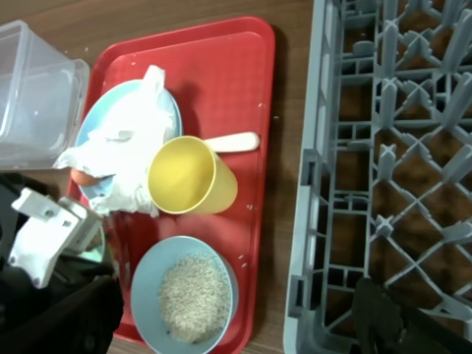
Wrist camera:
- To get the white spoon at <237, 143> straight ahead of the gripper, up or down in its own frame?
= down
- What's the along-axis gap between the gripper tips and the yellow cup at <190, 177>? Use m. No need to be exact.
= 0.26
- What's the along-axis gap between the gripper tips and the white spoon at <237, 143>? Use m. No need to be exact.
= 0.28
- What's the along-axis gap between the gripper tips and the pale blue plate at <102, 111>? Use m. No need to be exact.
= 0.40
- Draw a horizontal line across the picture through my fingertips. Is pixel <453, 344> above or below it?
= below
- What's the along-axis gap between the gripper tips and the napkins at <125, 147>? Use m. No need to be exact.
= 0.30
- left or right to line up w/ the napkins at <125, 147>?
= left
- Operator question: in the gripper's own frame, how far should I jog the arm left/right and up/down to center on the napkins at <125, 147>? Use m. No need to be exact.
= left by 0.14 / down by 0.06
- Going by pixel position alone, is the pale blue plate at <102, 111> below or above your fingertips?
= above
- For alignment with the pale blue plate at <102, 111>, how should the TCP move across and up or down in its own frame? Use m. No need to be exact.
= left by 0.20 / down by 0.04
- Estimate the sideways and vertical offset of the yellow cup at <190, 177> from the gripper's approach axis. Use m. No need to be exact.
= left by 0.05 / down by 0.08
